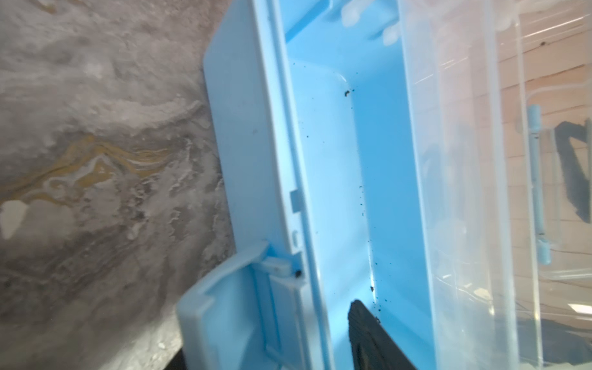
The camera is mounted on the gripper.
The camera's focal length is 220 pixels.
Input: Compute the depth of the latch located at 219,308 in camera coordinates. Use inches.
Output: 2.6 inches
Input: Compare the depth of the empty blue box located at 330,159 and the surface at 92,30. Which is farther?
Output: the empty blue box located at 330,159
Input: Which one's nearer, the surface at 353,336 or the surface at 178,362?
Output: the surface at 178,362
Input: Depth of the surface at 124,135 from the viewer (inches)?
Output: 3.9 inches
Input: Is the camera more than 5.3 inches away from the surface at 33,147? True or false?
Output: false
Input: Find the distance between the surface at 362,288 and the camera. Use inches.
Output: 8.1 inches
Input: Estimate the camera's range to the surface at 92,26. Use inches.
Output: 3.7 inches
